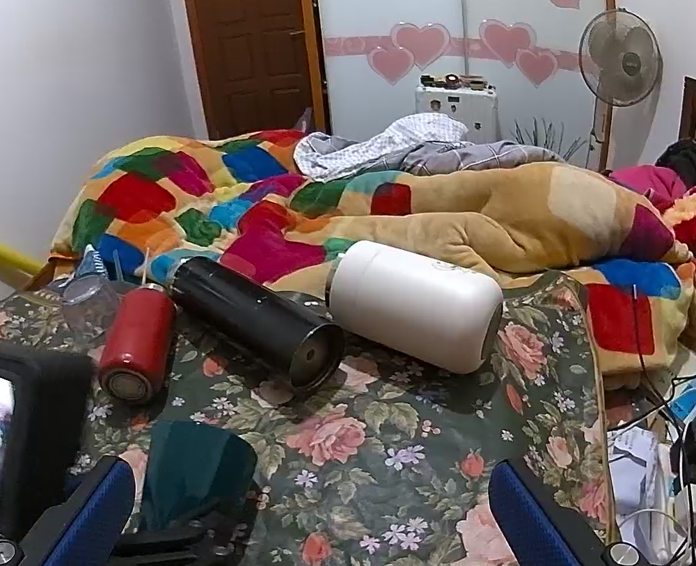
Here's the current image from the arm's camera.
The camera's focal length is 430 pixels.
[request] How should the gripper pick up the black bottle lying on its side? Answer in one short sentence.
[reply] Grip it firmly around the middle so it doesn't roll away.
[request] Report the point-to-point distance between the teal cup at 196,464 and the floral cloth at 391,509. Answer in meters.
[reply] 0.13 meters
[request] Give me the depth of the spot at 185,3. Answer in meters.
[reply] 2.31 meters
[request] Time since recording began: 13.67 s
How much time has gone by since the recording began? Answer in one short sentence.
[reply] 13.67 seconds have gone by since the recording began.
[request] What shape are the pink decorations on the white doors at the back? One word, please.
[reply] Hearts
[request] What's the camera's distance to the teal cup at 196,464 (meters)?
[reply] 0.23 meters
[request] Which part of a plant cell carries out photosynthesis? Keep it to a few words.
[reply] The chloroplast
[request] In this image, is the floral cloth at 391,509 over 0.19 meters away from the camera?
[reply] yes
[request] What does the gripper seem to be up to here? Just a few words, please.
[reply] Handling cups and bottles
